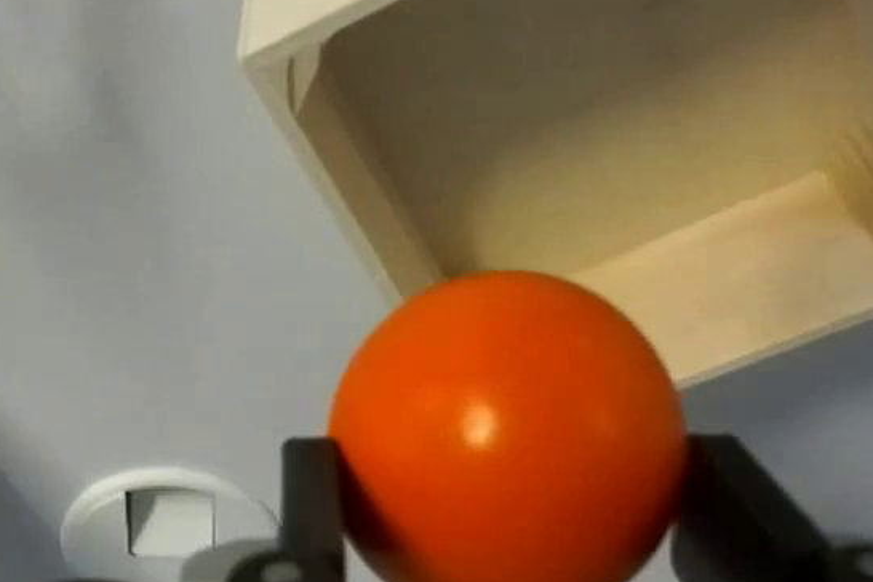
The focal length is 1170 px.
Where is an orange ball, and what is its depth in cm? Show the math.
Location: (502, 424)
Edge pixels: (381, 323), (633, 575)
Size in pixels = √((633 - 381)² + (575 - 323)²) = 356 px
Physical size ≈ 4.8 cm
Distance from the camera = focal length · physical size / size in pixels = 1170 · 4.8 / 356 = 15.8 cm
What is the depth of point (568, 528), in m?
0.151
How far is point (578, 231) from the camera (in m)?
0.339
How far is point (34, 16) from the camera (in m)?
0.300
